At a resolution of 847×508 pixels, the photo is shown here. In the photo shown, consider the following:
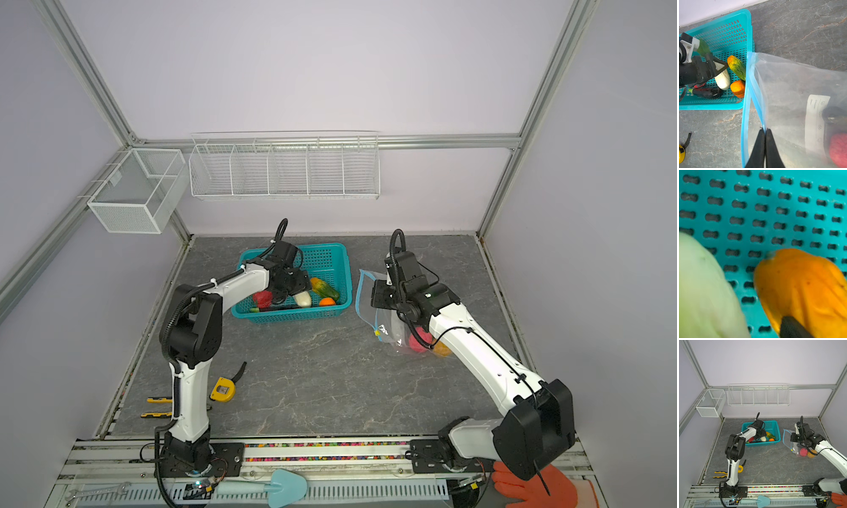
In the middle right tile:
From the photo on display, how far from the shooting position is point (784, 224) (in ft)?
0.458

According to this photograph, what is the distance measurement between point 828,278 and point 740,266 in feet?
0.145

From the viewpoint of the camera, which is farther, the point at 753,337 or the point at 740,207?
the point at 753,337

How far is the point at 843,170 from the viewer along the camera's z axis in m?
0.153

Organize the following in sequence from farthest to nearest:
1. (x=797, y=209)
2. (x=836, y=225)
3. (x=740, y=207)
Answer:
(x=836, y=225)
(x=797, y=209)
(x=740, y=207)

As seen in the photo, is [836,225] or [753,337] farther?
[836,225]

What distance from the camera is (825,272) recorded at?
0.112 m

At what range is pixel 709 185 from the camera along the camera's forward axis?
0.339 ft

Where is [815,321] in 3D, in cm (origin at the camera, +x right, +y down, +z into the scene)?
(2.1, 2.7, 10.8)

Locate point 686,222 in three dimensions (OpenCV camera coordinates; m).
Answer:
(-0.040, -0.015, 0.101)

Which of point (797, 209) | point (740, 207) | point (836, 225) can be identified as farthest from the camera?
point (836, 225)

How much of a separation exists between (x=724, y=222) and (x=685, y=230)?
23mm

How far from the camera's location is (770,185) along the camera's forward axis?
125mm

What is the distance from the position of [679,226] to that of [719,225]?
0.023m

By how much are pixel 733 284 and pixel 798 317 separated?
0.040 metres

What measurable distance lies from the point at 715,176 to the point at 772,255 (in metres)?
0.052

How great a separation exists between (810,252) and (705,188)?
8.5cm

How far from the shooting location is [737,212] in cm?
11.7

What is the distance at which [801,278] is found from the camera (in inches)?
4.25

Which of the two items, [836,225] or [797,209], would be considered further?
[836,225]

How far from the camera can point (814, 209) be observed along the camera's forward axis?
14.8 cm

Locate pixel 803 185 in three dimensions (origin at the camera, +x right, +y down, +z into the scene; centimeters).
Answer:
(2.5, -4.3, 14.3)

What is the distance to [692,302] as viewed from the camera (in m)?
0.069
